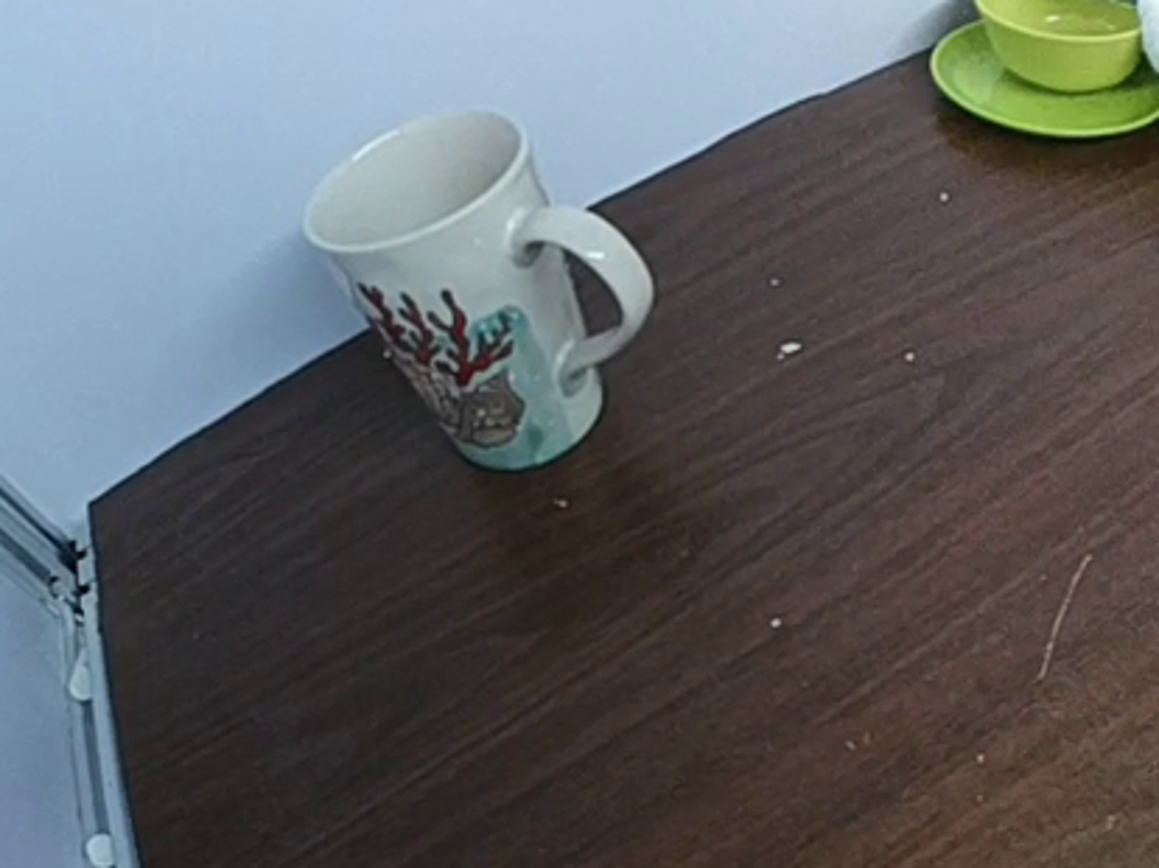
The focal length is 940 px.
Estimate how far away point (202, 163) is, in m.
0.426
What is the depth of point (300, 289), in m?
0.494
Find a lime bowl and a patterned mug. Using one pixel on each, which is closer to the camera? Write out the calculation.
Lime bowl: pixel (1062, 40), depth ≈ 40.3 cm
Patterned mug: pixel (440, 228), depth ≈ 30.9 cm
Compare the depths: 30.9 < 40.3
Answer: patterned mug
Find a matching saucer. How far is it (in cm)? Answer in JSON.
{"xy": [975, 79], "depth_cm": 46.8}
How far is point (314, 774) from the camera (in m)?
0.364
